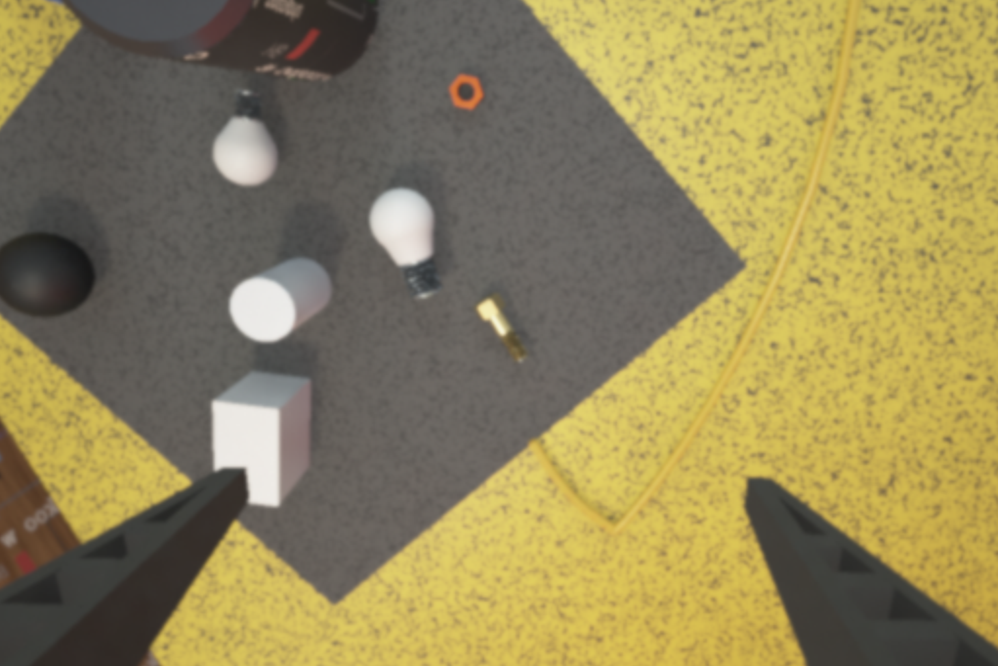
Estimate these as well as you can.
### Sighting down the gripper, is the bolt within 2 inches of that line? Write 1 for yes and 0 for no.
1

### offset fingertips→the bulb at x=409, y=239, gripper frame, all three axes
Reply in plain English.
Approximately 2.1 inches to the left, 0.7 inches up and 7.3 inches forward.

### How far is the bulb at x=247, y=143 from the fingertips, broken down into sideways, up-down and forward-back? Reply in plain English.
Roughly 4.8 inches to the left, 2.3 inches up and 7.5 inches forward.

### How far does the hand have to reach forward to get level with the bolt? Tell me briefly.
Around 7.8 inches forward.

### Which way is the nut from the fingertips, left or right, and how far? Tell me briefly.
For the nut: 1.3 inches to the left.

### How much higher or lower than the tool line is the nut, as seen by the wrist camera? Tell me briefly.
Should be 3.1 inches up.

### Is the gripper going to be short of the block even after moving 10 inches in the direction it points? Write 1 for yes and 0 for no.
0

